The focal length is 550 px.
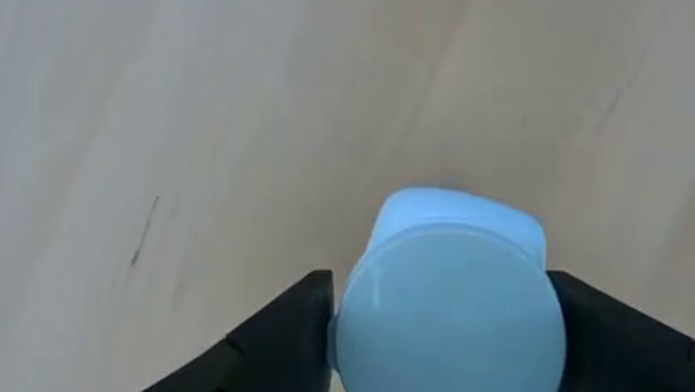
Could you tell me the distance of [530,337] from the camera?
0.296ft

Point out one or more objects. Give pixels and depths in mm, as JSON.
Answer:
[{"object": "white-capped bottle", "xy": [447, 320], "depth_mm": 92}]

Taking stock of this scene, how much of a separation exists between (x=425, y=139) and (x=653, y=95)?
0.258 feet

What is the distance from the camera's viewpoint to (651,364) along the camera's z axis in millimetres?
66

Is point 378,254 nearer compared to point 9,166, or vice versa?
point 378,254

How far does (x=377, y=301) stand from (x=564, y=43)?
12.8 centimetres

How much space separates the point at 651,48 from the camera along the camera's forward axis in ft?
0.58

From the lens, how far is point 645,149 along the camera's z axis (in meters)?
0.18

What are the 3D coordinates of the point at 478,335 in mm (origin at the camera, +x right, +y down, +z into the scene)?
(22, 24, 91)

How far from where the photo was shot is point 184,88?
0.18m

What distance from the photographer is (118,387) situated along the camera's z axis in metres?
0.18

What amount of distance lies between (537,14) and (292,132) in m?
0.09

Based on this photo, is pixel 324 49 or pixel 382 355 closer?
pixel 382 355

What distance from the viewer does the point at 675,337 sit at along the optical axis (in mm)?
73

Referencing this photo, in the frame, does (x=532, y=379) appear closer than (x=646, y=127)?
Yes

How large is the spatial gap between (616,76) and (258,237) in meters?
0.13

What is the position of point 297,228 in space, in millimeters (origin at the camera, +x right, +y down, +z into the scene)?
(-16, 11, 180)

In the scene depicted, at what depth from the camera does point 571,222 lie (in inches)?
6.97
